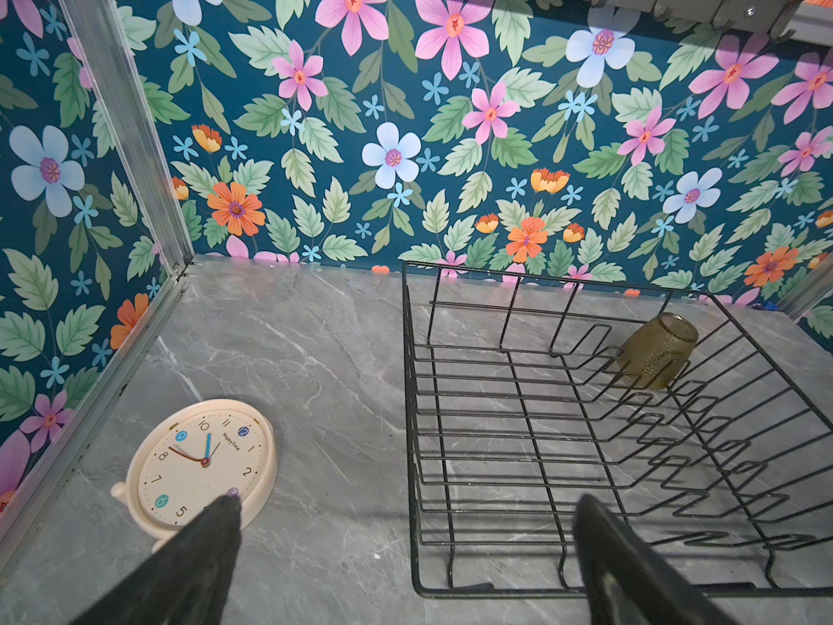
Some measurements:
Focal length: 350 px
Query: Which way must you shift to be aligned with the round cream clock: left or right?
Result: The round cream clock? left.
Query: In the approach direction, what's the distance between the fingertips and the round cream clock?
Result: About 0.191 meters along the axis.
